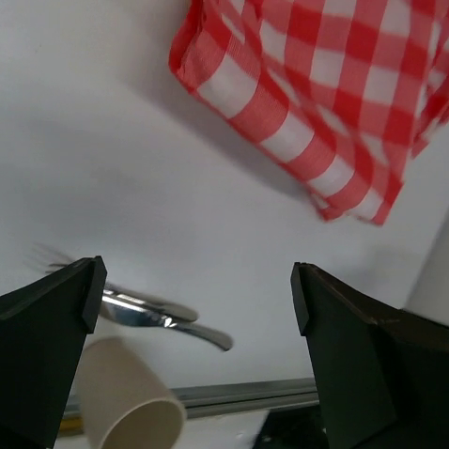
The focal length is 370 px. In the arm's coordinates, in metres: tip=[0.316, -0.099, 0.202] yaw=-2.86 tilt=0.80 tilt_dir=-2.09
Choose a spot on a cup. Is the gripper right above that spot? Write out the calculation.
Cup: at (138, 425)
Going straight down, the gripper lands at: (63, 179)
Error right in the image ≈ 0.019 m
Error up in the image ≈ -0.218 m
Image right, in the arm's axes = (cos(yaw), sin(yaw)) = (cos(-2.86), sin(-2.86)) = (-0.961, -0.278)
Image up, in the arm's axes = (-sin(yaw), cos(yaw)) = (0.278, -0.961)
Move = error right × image right + error up × image up = 0.019 × (-0.961, -0.278) + (-0.218) × (0.278, -0.961) = (-0.079, 0.204) m
Goal = tip + move = (0.316, -0.099) + (-0.079, 0.204) = (0.237, 0.105) m
Distance to move = √((-0.079)² + 0.204²) = 0.219 m
Lined up (within 0.02 m)? 0.219 ≥ 0.02, so no
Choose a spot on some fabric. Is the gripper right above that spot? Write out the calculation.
Fabric: at (340, 86)
Going straight down, the gripper lands at: (63, 179)
Error right in the image ≈ 0.239 m
Error up in the image ≈ 0.070 m
Image right, in the arm's axes = (cos(yaw), sin(yaw)) = (cos(-2.86), sin(-2.86)) = (-0.961, -0.278)
Image up, in the arm's axes = (-sin(yaw), cos(yaw)) = (0.278, -0.961)
Move = error right × image right + error up × image up = 0.239 × (-0.961, -0.278) + 0.070 × (0.278, -0.961) = (-0.210, -0.134) m
Goal = tip + move = (0.316, -0.099) + (-0.210, -0.134) = (0.106, -0.233) m
Distance to move = √((-0.210)² + (-0.134)²) = 0.249 m
Lined up (within 0.02 m)? 0.249 ≥ 0.02, so no
